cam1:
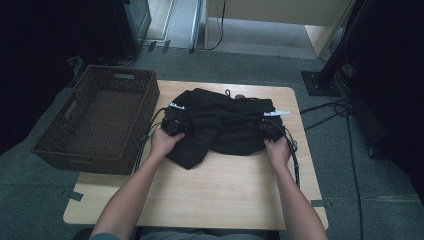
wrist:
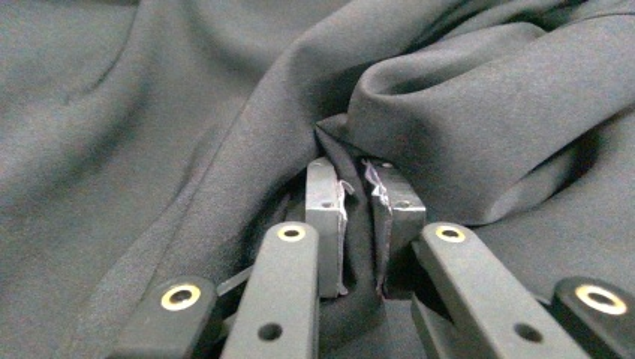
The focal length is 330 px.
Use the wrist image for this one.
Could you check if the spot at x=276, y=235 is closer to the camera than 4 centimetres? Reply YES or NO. NO
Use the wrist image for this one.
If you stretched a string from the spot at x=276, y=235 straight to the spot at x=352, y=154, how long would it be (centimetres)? 5.0 centimetres
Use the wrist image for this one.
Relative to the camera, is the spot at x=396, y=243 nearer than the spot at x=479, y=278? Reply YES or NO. NO
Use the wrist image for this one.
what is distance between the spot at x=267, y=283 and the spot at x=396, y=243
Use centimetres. 3.6 centimetres
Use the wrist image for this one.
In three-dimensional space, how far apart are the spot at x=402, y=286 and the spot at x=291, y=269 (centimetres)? 3.7 centimetres
